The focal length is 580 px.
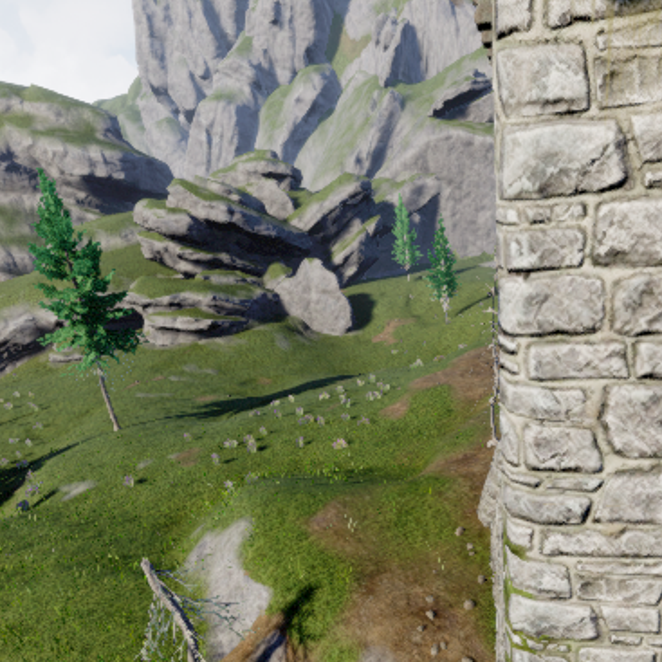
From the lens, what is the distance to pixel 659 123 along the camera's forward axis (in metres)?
4.62

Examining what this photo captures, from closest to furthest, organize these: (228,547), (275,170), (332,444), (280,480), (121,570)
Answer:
(228,547), (121,570), (280,480), (332,444), (275,170)

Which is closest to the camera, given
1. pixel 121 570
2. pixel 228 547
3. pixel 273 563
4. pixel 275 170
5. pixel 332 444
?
pixel 273 563

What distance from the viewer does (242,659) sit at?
48.4ft

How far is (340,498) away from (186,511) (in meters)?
9.03

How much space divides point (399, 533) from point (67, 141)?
7958cm

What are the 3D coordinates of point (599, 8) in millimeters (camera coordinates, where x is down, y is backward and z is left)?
(-2396, -4579, -2051)

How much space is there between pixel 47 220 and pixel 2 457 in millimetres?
15949

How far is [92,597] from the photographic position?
19.3 meters

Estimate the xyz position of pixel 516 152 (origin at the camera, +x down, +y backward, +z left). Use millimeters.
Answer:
(-1492, -5075, -1609)

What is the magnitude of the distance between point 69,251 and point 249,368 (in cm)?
2171

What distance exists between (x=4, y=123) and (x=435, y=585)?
87.1m

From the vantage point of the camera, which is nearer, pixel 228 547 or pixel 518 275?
pixel 518 275

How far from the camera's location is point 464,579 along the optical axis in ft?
49.1

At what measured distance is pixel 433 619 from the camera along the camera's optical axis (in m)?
13.7

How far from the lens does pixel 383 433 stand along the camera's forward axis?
92.4 ft

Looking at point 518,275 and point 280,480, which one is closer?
point 518,275

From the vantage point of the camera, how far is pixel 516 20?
485 centimetres

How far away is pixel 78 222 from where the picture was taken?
83495 mm

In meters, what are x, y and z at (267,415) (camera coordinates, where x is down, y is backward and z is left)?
(5.42, -36.07, 3.79)

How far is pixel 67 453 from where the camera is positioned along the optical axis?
35.1 meters

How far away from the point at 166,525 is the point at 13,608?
6.34 metres
